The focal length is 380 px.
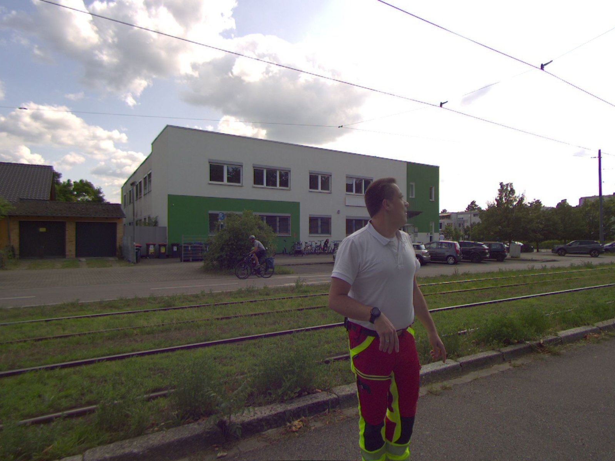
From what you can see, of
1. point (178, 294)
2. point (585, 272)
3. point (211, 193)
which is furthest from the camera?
point (211, 193)

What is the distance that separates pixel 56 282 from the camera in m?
13.4

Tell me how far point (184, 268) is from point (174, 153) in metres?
11.9

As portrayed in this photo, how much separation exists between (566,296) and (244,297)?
7.83 meters

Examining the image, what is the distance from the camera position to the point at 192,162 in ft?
93.0

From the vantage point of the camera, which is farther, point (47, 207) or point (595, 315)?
point (47, 207)

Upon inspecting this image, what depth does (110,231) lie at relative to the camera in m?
25.7

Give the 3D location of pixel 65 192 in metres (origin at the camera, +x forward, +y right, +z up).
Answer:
(40.29, -25.61, 3.86)

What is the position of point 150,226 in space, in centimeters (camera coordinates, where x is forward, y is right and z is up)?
(2702, -1115, 24)

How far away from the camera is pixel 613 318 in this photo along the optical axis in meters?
6.38

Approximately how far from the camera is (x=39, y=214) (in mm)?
23471

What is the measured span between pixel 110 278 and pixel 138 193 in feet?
90.6

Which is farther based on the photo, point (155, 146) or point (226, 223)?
point (155, 146)

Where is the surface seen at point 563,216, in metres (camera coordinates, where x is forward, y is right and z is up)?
(50.63, 34.39, 1.82)

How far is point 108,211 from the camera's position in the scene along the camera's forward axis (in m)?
25.3

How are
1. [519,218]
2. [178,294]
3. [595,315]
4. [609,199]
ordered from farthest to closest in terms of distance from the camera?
[609,199]
[519,218]
[178,294]
[595,315]

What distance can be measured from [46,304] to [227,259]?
414 inches

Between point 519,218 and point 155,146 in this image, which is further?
point 519,218

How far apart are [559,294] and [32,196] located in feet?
101

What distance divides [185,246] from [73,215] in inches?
299

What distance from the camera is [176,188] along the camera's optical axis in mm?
27656

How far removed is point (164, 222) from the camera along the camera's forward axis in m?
27.6

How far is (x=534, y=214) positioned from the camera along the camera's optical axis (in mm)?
43262
